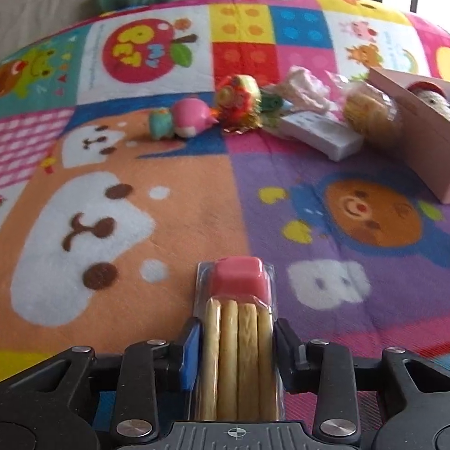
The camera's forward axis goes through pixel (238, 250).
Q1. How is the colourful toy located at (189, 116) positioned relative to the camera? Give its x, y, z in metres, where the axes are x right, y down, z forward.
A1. -0.043, -0.119, 0.308

